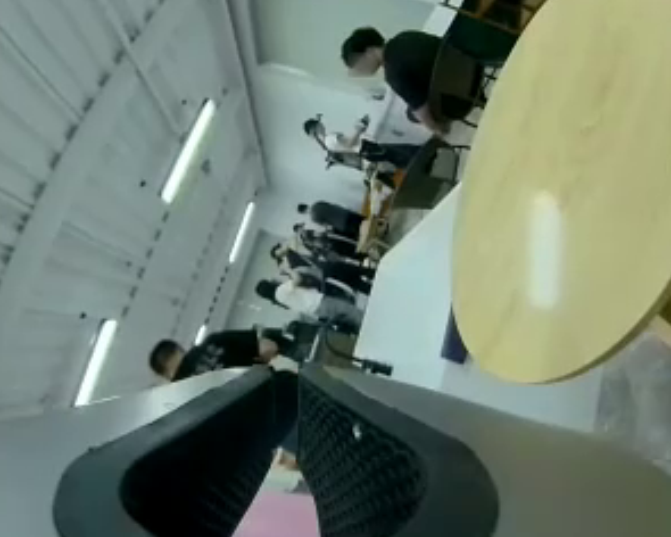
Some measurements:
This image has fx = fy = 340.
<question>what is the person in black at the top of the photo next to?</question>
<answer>a dark chair</answer>
<question>What depth would a depth sensor at the camera report for the point at (187, 137)? A rough figure will do. Answer in a sentence.</question>
<answer>I'd estimate 2.8 meters.</answer>
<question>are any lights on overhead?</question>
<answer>yes, there are long tube lights lit up there.</answer>
<question>is the point at (60, 240) nearer to camera compared to the table seen at (592, 180)</question>
<answer>no</answer>
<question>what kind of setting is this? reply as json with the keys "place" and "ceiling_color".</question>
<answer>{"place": "large indoor room", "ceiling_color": "white"}</answer>
